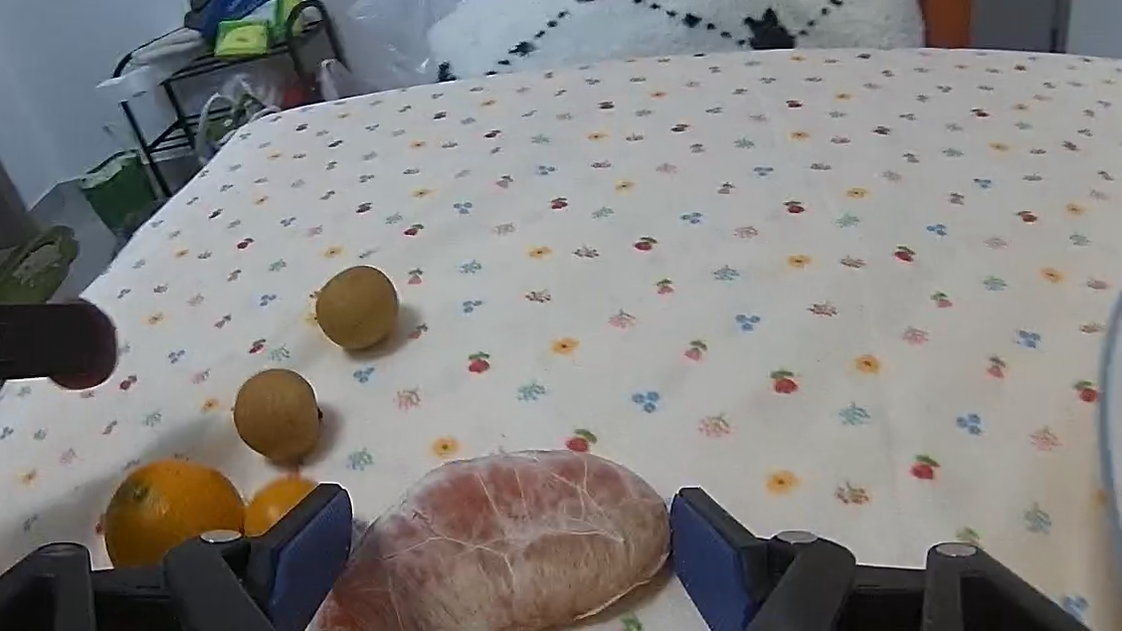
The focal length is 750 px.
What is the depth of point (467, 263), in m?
0.267
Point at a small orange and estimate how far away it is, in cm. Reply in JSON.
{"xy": [163, 503], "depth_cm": 16.4}
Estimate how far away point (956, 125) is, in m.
0.275
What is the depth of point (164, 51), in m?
1.736
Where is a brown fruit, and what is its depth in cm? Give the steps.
Pixel: (274, 408)
Edge pixels: (251, 377), (306, 454)
Span in the image = √((306 − 251)² + (454 − 377)²) = 95 px
True span ≈ 2.7 cm
Depth = focal length × true span / span in the image = 750 × 2.7 / 95 = 21.3 cm
